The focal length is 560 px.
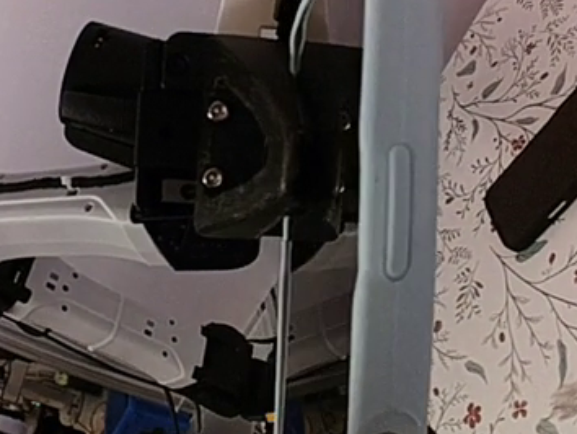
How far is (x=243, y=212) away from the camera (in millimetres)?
146

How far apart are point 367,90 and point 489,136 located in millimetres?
474

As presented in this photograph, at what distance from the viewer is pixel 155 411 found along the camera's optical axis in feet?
2.869

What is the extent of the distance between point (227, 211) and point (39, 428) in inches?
162.43

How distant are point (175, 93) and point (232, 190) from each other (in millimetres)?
48

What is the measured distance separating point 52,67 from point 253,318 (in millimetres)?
466

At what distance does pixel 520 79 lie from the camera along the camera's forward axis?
1.622 ft

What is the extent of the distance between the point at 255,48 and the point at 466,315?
1.161ft

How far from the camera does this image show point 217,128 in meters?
0.172

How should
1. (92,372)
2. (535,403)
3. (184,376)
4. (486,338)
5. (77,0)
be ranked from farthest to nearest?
(92,372)
(77,0)
(184,376)
(486,338)
(535,403)

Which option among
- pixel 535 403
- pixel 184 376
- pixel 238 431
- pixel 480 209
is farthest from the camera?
pixel 238 431

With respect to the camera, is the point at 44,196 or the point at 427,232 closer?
the point at 427,232

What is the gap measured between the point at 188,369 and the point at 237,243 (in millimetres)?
265

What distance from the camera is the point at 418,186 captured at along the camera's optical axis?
75mm

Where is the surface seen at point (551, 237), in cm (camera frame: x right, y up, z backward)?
(20.2, -1.8, -39.5)

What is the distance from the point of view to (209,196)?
173mm

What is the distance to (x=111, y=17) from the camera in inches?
23.57

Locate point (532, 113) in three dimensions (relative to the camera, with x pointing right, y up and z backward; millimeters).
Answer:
(220, 90, -462)

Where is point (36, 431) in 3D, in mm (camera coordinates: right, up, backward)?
(-1788, -1574, -3531)

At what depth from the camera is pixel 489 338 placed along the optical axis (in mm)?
416

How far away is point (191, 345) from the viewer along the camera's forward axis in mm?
543

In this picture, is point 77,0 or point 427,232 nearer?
point 427,232

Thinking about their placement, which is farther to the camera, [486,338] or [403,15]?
[486,338]
